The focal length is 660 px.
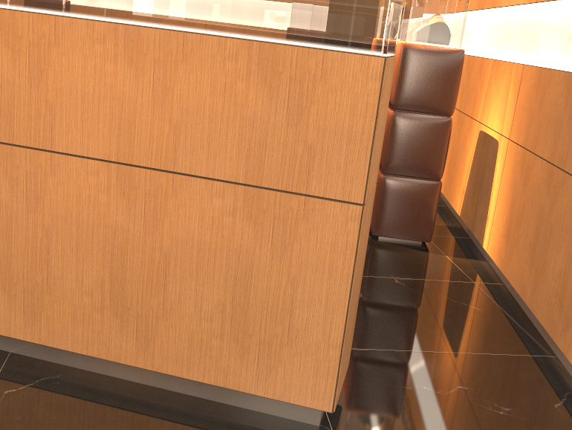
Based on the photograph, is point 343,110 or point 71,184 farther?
point 71,184

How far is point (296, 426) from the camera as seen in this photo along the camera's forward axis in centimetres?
262

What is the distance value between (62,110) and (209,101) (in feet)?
1.95

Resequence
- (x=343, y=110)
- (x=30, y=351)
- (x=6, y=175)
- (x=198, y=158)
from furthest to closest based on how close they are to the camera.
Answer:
(x=30, y=351) > (x=6, y=175) > (x=198, y=158) > (x=343, y=110)

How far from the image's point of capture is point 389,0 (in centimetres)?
214

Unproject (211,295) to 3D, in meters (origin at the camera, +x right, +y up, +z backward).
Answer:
(-0.29, -0.31, -2.55)

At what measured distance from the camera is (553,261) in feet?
11.6

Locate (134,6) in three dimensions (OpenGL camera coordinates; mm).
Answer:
(-545, 748, -2342)

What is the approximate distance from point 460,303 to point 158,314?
213 centimetres

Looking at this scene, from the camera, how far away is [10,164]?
261cm

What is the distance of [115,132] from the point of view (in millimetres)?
2473

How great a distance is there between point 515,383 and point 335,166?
159 centimetres

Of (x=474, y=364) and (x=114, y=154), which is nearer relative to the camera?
(x=114, y=154)

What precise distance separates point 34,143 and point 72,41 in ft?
1.42

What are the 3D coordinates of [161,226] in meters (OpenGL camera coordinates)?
(-0.48, -0.04, -2.52)

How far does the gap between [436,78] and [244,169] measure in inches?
108

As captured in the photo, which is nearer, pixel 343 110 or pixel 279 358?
pixel 343 110

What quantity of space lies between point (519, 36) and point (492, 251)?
152 centimetres

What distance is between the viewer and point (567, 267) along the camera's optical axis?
3.35 m

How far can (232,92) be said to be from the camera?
7.64 feet

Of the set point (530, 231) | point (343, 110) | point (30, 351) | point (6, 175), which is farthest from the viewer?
point (530, 231)

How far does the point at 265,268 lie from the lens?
247cm

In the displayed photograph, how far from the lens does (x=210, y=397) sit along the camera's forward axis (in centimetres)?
272
